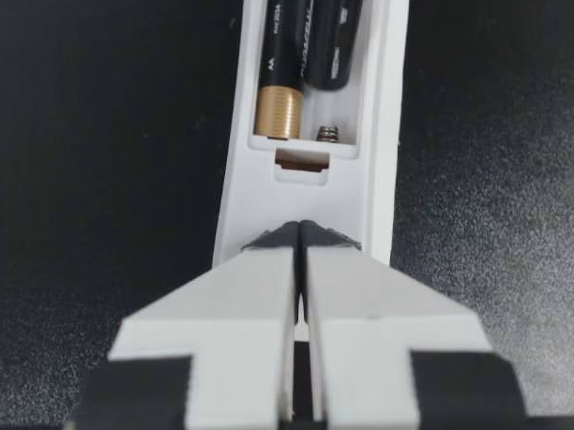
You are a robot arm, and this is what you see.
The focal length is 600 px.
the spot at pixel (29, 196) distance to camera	8.7 inches.
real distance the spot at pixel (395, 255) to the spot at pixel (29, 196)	5.3 inches.
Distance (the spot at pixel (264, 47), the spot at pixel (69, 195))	3.5 inches.
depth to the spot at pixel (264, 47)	7.8 inches.
